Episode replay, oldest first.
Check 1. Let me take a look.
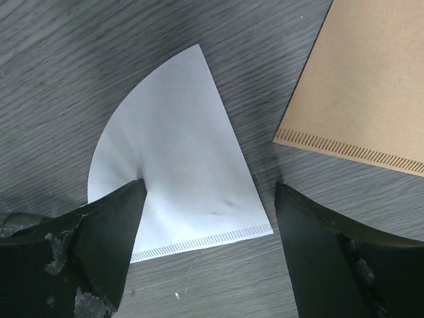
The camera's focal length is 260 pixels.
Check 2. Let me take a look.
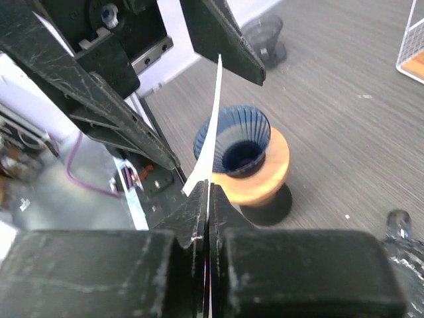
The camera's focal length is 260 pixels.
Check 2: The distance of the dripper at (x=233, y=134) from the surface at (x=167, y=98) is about 0.411m.
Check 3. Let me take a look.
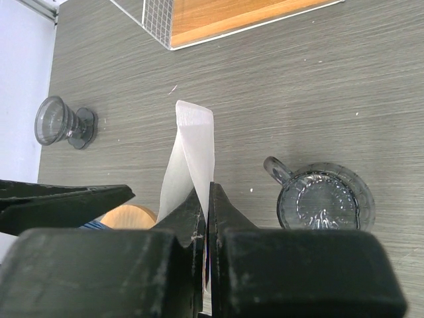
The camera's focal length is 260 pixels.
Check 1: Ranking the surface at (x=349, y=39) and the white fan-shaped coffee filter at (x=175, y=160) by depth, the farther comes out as the white fan-shaped coffee filter at (x=175, y=160).
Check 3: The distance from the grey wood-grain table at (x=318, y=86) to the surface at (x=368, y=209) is 0.176m.
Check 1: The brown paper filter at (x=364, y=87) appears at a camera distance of 0.121m.
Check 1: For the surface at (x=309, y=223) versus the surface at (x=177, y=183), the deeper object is the surface at (x=177, y=183).
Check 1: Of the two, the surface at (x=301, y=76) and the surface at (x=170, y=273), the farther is the surface at (x=170, y=273).
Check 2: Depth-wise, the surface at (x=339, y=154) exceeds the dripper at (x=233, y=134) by 0.095m.
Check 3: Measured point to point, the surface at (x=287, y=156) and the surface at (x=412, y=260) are 0.181m apart.
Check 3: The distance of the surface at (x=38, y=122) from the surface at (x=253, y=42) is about 0.462m.
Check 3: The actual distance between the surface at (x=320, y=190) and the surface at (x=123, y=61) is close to 0.478m.
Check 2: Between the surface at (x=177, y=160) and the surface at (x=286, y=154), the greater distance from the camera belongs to the surface at (x=286, y=154).
